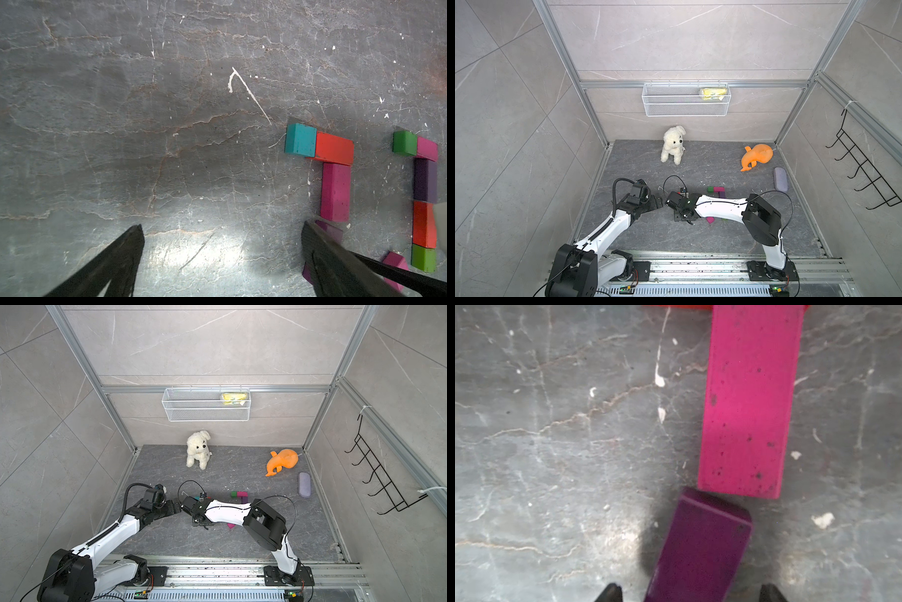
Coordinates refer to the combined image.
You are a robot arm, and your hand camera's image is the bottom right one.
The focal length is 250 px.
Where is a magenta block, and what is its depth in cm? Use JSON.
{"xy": [747, 394], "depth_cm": 8.2}
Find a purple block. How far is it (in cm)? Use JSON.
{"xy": [694, 571], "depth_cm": 9.4}
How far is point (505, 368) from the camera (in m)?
0.105
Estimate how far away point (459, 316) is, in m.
0.103
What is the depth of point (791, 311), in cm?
7.6
